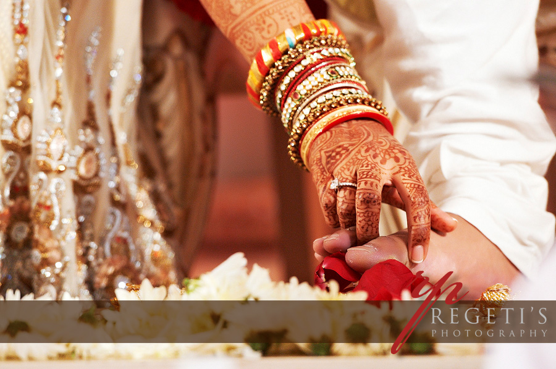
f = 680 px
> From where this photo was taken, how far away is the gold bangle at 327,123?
Looks like 482 mm.
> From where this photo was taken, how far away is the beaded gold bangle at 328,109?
Looks like 487 mm.
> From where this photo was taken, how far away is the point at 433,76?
Looks like 552 mm.
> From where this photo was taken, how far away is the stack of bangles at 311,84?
Looks like 497 mm.
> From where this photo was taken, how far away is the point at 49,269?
Looks like 574 mm.
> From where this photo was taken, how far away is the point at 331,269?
Looks like 414 mm.
